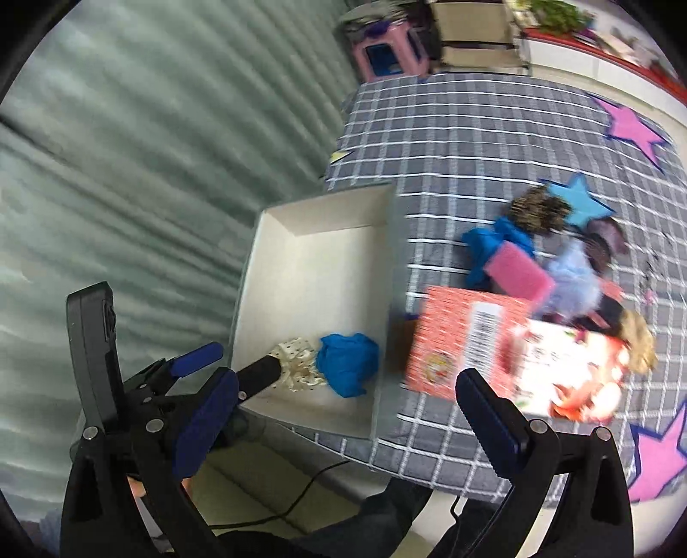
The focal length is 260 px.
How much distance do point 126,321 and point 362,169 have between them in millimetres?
734

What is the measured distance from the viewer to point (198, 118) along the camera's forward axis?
0.586 m

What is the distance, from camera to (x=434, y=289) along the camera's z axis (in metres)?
0.176

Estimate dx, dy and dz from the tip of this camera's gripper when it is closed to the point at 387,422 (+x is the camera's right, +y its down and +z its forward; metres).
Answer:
(0.042, 0.098, 0.122)

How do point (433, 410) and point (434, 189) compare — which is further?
point (434, 189)

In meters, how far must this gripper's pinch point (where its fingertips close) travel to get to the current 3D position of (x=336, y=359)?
0.171

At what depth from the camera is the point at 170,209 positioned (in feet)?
1.967

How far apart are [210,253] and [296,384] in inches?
25.04

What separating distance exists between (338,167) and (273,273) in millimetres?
234

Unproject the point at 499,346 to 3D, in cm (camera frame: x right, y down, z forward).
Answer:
(9.7, 3.4, 14.5)

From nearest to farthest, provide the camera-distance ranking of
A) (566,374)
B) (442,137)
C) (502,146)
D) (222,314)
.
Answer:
1. (566,374)
2. (502,146)
3. (442,137)
4. (222,314)

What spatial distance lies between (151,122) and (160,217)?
0.280 metres

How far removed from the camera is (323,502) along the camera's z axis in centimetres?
65.6

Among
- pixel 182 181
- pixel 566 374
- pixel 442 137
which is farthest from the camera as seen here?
pixel 182 181

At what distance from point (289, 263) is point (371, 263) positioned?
14.2 cm

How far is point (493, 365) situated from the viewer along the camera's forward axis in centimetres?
14.3

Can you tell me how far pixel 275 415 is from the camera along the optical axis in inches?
10.51

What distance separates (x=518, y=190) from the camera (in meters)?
0.306

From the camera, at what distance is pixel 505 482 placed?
0.201 metres

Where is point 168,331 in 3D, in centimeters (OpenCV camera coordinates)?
(-55.9, 12.0, 69.8)

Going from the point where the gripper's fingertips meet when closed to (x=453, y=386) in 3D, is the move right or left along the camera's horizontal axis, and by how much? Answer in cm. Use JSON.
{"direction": "right", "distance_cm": 6.6}

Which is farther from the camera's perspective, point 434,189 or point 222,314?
point 222,314

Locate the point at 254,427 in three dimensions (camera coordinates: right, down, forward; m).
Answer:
(-0.391, 0.577, 0.988)

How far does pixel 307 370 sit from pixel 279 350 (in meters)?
0.044

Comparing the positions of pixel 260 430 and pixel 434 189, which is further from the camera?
pixel 260 430

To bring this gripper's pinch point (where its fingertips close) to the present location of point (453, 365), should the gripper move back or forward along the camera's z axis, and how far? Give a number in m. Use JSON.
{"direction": "forward", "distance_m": 0.024}

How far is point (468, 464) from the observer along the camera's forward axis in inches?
9.05
